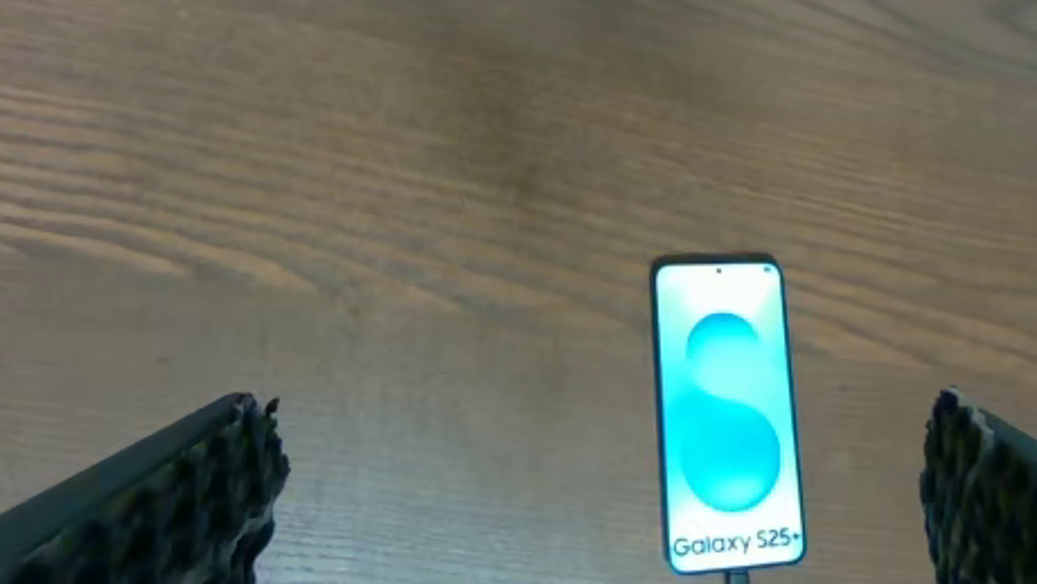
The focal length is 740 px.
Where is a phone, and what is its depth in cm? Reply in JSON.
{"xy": [731, 490], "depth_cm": 37.9}
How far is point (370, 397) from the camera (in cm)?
36.0
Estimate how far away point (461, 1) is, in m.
0.419
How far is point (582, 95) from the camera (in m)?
0.421
